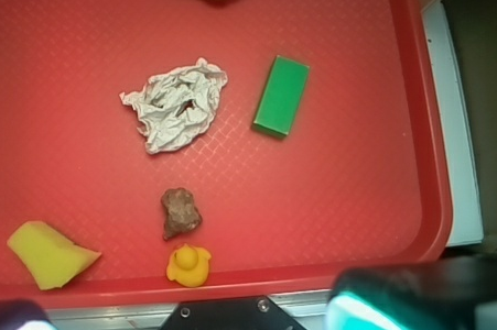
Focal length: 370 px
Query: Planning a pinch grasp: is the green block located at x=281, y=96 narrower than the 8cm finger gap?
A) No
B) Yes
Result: B
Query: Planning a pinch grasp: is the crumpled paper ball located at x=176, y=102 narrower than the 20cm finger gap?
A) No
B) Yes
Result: B
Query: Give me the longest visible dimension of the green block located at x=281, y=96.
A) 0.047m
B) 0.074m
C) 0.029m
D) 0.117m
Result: B
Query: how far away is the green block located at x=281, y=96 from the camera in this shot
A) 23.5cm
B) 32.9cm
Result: B
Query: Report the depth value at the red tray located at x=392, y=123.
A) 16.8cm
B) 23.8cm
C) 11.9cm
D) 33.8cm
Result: D
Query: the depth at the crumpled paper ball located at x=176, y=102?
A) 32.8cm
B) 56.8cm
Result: A
